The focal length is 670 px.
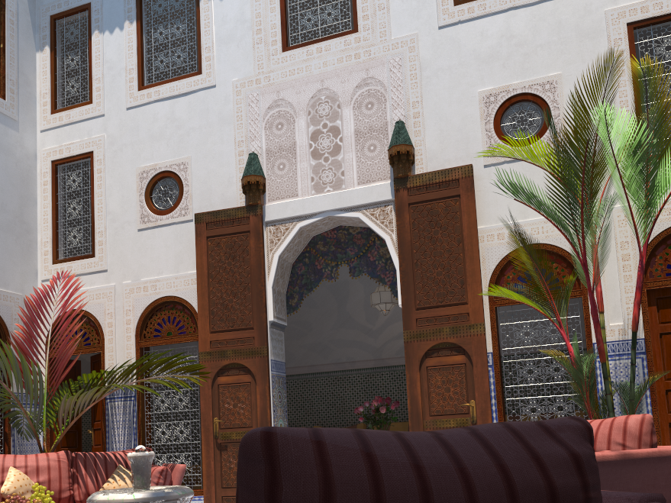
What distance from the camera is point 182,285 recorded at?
5566 mm

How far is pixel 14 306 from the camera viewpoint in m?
5.78

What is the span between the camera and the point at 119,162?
6089mm

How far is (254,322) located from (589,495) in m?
4.41

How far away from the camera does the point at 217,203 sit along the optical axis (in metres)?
5.63

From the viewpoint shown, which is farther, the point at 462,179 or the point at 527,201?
the point at 462,179

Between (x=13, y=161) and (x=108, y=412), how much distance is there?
2402 millimetres

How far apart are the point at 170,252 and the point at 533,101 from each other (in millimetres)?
3052

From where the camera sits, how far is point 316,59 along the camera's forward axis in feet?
18.4

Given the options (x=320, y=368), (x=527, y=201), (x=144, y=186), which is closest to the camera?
(x=527, y=201)

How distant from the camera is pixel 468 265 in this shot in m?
4.71

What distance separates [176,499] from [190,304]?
313 centimetres

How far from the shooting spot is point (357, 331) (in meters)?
7.38

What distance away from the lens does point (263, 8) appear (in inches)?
232

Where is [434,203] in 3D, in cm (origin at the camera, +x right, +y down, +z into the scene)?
(71, -33, 491)

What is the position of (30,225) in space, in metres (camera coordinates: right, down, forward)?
(-2.75, -0.23, 6.18)

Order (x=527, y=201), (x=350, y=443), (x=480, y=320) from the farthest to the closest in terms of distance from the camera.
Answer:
(x=480, y=320)
(x=527, y=201)
(x=350, y=443)

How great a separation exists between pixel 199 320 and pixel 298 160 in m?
1.48

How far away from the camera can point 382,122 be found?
17.3 feet

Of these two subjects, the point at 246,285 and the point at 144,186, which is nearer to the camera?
the point at 246,285

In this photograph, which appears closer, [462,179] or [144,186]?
[462,179]

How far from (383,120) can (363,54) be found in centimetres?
57

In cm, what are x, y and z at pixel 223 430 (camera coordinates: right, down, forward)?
(-87, 137, 503)
